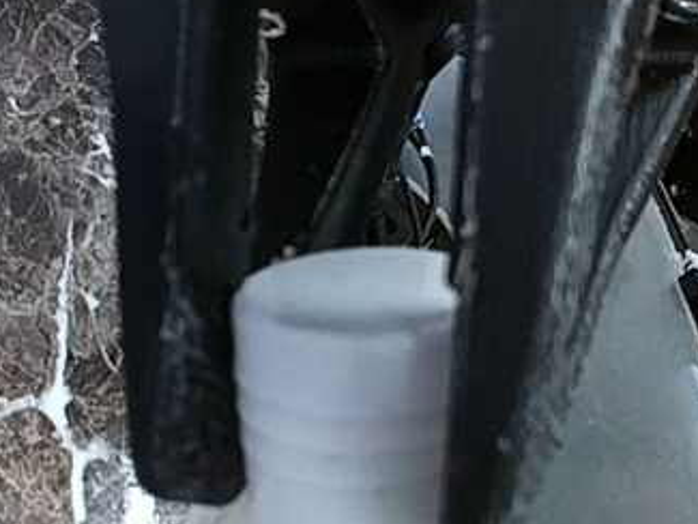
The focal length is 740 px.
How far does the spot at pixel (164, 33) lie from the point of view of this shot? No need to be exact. 5cm
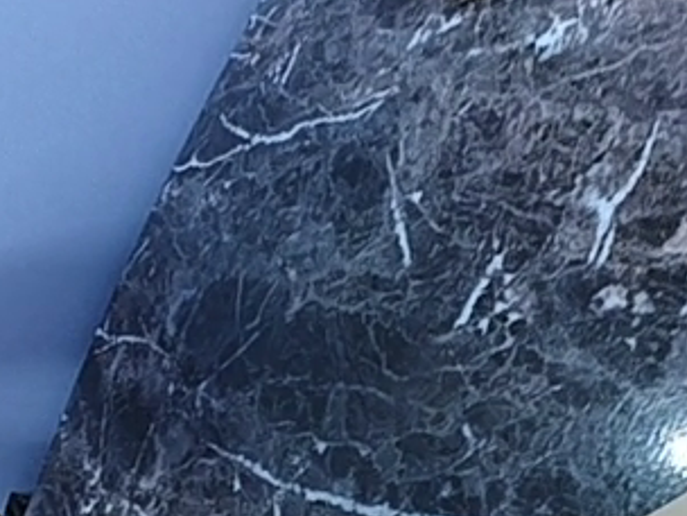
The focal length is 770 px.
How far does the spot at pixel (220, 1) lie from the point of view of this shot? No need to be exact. 75cm
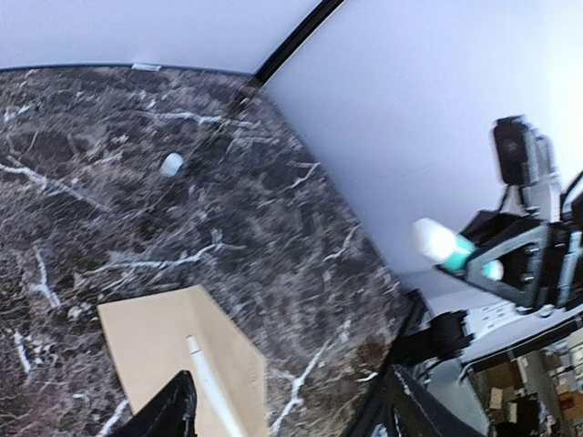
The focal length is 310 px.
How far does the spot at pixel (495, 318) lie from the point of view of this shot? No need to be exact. 45cm
